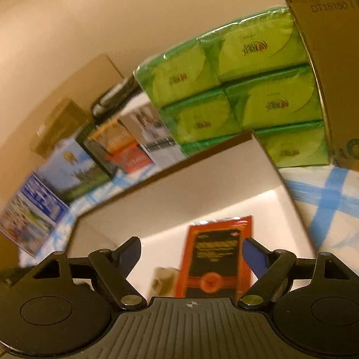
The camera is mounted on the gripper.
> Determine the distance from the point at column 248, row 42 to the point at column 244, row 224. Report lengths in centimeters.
approximately 25.6 centimetres
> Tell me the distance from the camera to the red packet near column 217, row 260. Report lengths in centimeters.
approximately 27.2 centimetres
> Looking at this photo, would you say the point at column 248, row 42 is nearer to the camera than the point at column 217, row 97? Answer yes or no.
yes
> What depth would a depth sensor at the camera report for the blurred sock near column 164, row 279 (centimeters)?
approximately 28.1 centimetres
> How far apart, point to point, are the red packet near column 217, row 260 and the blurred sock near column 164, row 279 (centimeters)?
approximately 8.4 centimetres
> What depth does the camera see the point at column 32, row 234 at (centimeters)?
approximately 65.0 centimetres
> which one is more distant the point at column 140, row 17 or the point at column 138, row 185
the point at column 140, row 17
